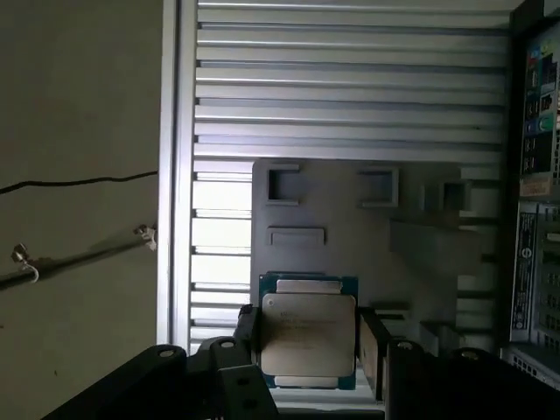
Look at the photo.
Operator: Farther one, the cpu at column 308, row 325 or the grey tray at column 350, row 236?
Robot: The grey tray.
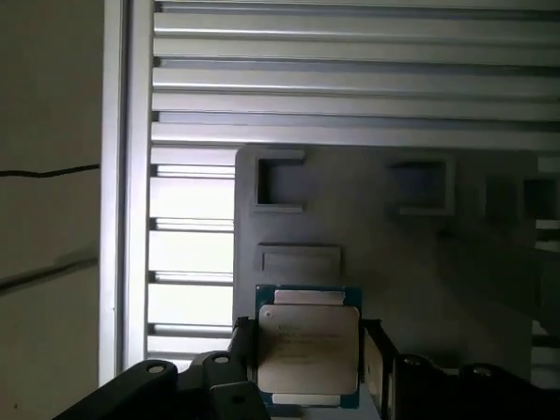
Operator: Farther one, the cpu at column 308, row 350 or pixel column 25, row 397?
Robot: Pixel column 25, row 397.
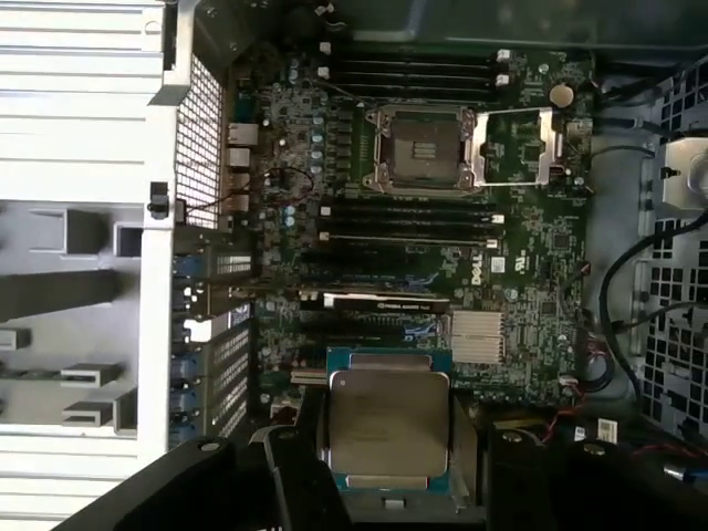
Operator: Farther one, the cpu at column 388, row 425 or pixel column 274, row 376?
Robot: Pixel column 274, row 376.
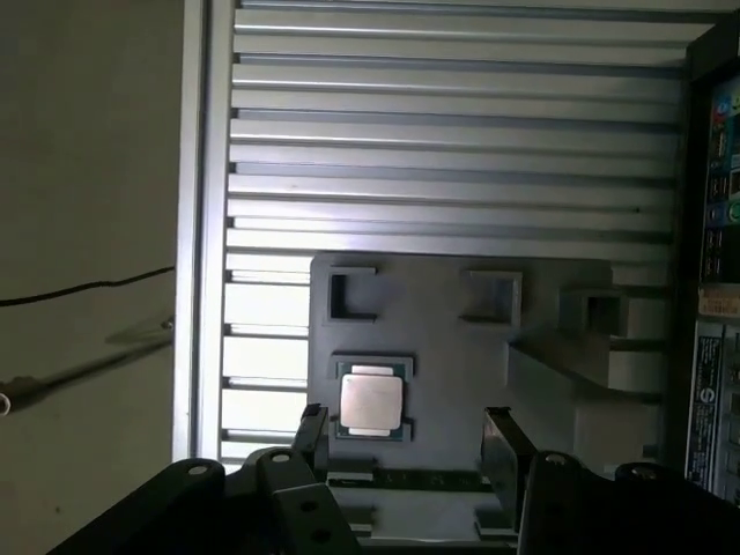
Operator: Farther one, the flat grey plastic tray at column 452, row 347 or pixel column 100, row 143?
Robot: Pixel column 100, row 143.
